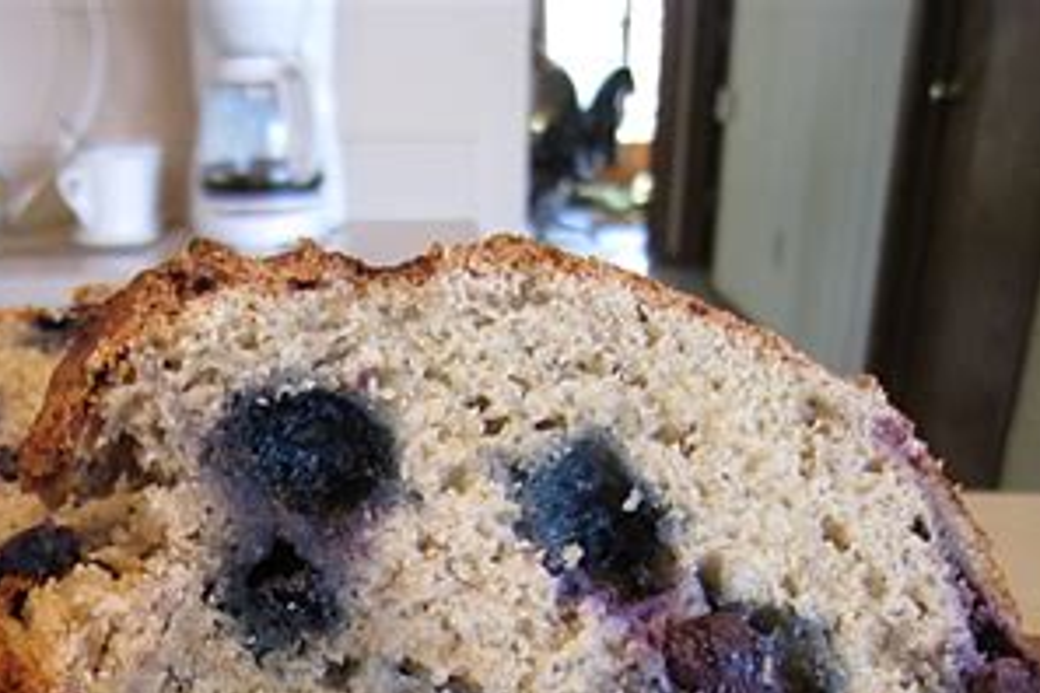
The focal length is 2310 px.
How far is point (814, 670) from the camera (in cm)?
94.8
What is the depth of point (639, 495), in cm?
92.5
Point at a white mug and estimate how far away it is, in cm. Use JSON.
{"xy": [113, 194], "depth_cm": 222.0}
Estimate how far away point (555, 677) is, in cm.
89.0
